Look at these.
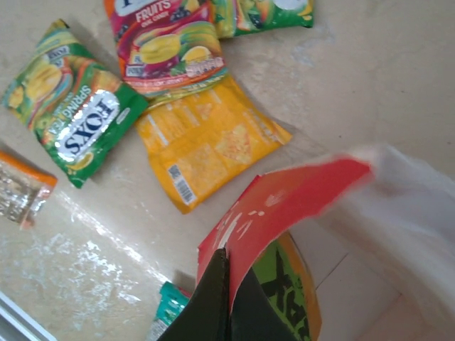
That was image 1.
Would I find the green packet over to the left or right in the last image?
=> left
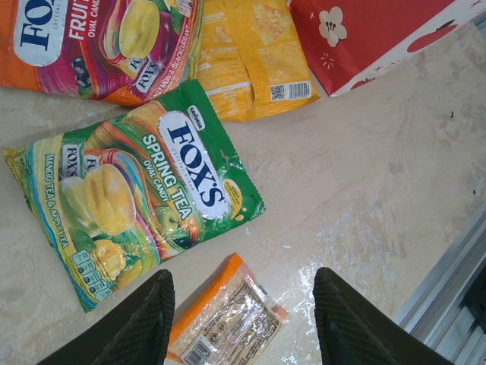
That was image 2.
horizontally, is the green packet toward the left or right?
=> left
